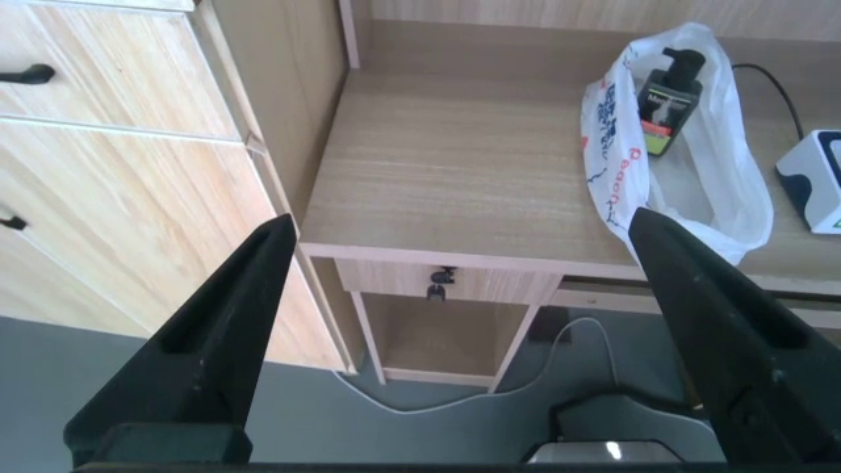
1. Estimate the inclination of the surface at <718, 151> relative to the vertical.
About 1°.
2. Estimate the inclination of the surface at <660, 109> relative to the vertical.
About 2°.
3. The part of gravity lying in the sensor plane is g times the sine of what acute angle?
About 35°.
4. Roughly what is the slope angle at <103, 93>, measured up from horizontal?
About 89°.
